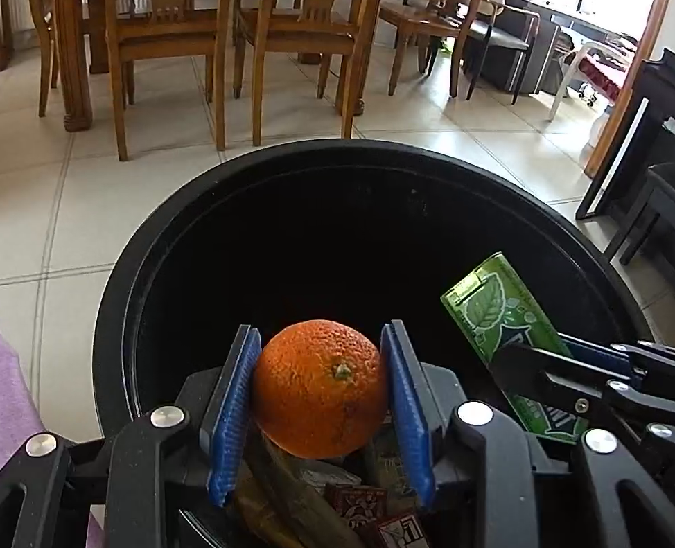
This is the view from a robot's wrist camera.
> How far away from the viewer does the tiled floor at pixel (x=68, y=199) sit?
roughly 1.23m
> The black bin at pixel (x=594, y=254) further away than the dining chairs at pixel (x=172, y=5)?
no
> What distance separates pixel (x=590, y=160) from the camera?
roughly 2.05m
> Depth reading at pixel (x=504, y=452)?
roughly 0.07m
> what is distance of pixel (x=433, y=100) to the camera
roughly 2.36m
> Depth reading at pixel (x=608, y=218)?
roughly 1.74m
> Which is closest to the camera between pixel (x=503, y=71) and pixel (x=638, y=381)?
pixel (x=638, y=381)
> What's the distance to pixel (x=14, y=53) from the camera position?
roughly 2.11m
